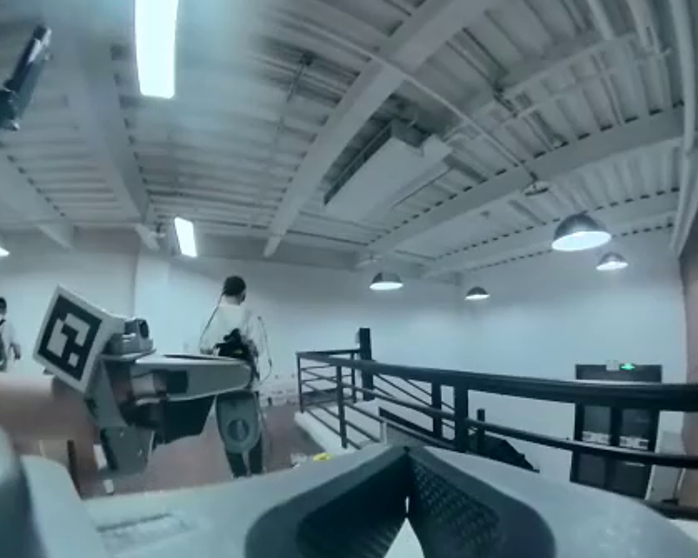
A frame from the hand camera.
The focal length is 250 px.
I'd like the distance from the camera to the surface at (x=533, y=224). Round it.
12 ft
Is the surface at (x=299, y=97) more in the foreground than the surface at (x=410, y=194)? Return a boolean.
True
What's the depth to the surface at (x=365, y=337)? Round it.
13 ft
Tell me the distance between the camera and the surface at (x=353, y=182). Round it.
8 ft
